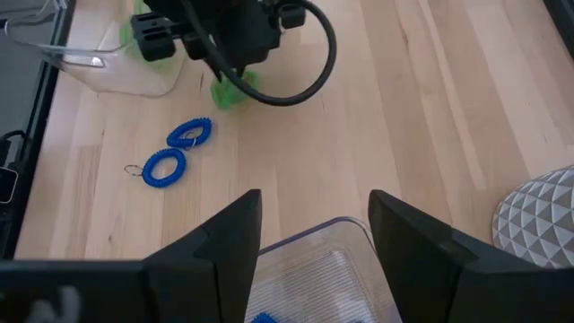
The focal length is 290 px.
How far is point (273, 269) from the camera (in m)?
0.312
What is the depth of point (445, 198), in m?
0.320
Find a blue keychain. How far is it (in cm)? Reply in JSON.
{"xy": [198, 124], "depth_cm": 37.9}
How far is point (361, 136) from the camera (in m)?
0.356
